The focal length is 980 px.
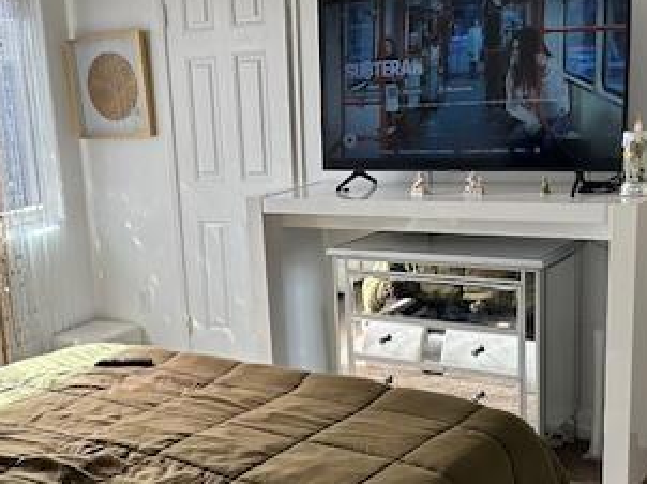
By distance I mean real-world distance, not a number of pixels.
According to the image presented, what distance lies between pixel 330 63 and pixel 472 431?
2.14m

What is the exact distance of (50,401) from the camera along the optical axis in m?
2.48

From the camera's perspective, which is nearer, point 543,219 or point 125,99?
point 543,219

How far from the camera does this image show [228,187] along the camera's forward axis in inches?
183

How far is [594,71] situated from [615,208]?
52 centimetres

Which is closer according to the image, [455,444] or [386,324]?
[455,444]

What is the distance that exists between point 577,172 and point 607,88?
0.30 meters

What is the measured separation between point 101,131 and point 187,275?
33.7 inches

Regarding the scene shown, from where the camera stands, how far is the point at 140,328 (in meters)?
5.02

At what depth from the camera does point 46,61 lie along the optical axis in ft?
15.7

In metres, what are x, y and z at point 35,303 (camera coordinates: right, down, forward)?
(-1.43, 0.30, 4.78)

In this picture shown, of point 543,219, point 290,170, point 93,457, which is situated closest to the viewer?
point 93,457

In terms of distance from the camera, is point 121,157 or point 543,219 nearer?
point 543,219

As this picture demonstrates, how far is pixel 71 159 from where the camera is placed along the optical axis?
4993mm

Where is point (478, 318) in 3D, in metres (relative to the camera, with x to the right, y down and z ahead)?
(0.56, 0.28, 3.61)

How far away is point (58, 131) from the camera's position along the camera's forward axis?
193 inches

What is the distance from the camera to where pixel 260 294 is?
400cm

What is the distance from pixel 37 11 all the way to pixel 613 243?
3.00 meters

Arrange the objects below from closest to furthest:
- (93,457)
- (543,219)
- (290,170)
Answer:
(93,457) < (543,219) < (290,170)

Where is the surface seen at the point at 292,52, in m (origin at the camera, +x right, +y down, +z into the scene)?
(-0.14, -0.82, 4.34)

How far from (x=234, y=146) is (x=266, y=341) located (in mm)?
1049

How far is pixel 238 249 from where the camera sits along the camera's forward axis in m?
4.69

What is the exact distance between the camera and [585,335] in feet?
12.5
